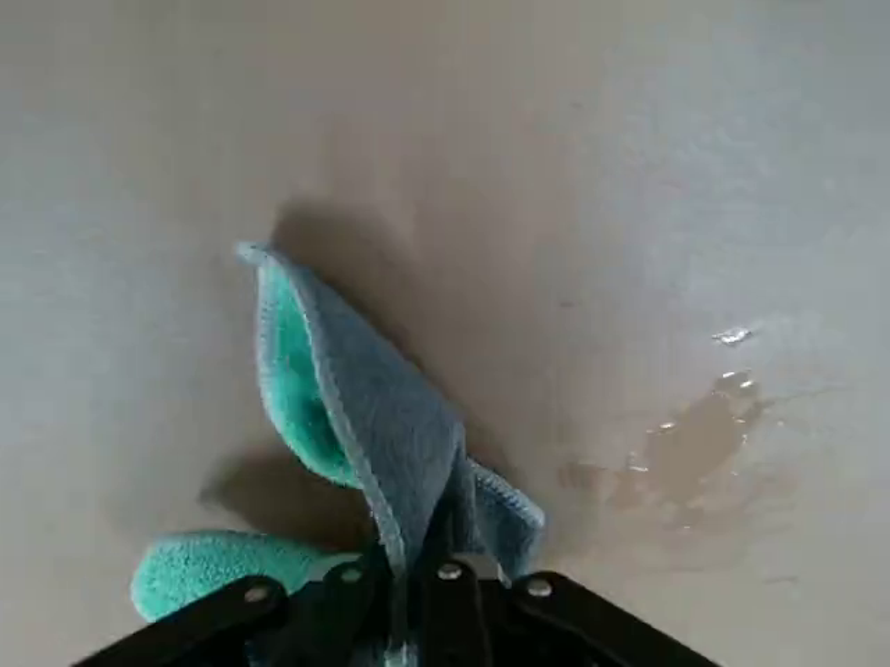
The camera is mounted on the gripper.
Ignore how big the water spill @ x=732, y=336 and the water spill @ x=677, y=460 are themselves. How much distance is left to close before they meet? about 1.0 cm
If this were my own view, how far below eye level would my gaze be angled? about 64°
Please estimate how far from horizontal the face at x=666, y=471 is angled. about 0°
